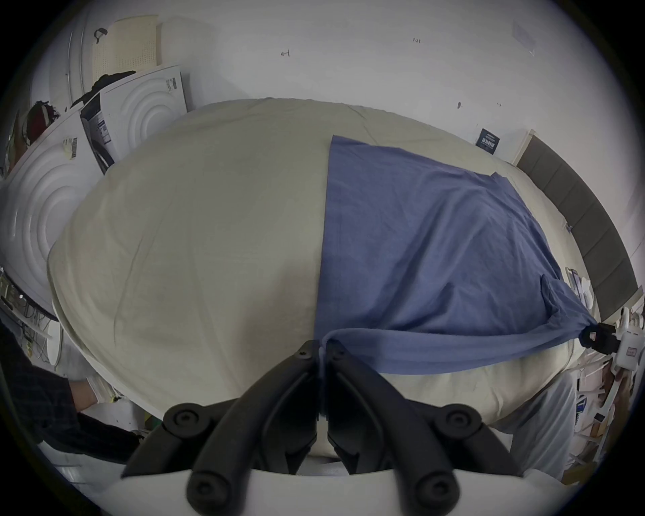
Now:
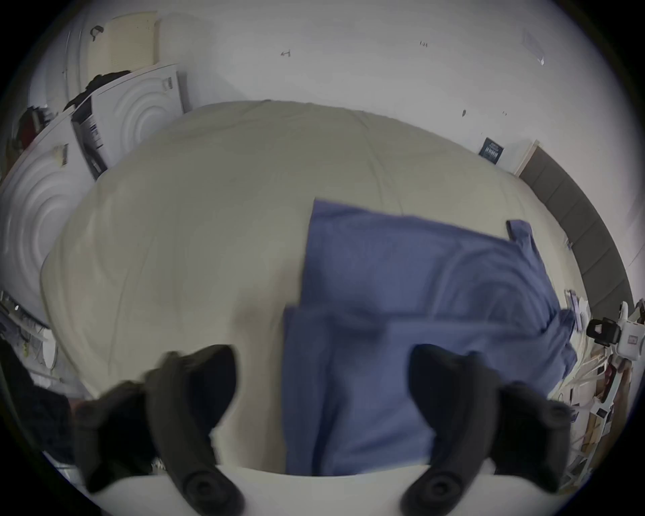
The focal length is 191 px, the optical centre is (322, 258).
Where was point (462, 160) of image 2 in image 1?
[457, 147]
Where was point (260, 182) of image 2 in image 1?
[269, 159]
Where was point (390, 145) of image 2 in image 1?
[387, 132]
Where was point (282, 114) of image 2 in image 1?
[285, 108]
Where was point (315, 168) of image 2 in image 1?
[318, 149]
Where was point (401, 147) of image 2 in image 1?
[397, 134]
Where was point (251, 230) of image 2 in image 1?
[263, 194]
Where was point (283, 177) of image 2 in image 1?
[290, 155]
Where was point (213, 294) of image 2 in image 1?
[226, 243]
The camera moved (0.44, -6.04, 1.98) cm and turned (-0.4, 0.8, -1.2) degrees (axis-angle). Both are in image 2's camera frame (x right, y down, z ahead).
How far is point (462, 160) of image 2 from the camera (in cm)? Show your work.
Match in image 1: (457, 147)
Lens distortion: too large to triangulate
Estimated depth: about 54.0 cm
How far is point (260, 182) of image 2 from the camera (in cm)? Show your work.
Match in image 1: (269, 159)
Lens distortion: too large to triangulate
Estimated depth: about 29.2 cm
